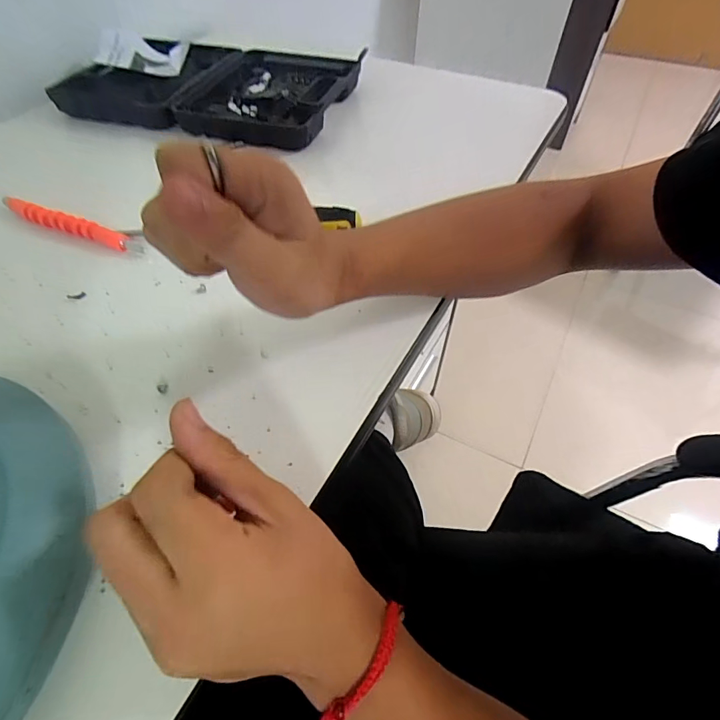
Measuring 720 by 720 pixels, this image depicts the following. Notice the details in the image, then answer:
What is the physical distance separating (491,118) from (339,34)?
0.810 m

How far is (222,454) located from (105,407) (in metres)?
0.145

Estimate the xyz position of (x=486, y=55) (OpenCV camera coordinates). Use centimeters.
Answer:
(32.3, -77.5, 118.2)

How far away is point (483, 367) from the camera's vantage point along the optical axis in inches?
51.68

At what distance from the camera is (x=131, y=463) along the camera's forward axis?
25.5 cm

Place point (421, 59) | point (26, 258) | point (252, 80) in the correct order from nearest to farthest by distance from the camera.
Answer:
point (26, 258) < point (252, 80) < point (421, 59)

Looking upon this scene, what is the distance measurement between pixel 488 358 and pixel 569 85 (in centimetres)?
111.2

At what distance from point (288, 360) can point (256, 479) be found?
0.133 m

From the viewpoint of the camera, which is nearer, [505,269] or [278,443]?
[278,443]

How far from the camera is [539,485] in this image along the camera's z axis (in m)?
0.568

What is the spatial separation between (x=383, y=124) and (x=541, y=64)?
0.833 m

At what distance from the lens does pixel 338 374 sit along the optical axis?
0.305 m

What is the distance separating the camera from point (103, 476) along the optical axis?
0.817ft

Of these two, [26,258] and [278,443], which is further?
[26,258]

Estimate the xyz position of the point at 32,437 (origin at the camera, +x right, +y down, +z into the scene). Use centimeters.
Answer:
(-16.7, 4.0, 21.8)

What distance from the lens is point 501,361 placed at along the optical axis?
130.4 centimetres

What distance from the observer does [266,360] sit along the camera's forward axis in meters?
0.308

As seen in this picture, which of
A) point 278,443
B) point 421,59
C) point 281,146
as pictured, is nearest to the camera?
point 278,443

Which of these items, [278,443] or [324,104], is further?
[324,104]

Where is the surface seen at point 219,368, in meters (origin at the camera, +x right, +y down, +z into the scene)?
(-0.098, 0.007, 0.303)

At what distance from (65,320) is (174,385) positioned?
0.112m

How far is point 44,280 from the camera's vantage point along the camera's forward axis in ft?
1.155

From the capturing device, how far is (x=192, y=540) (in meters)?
0.147
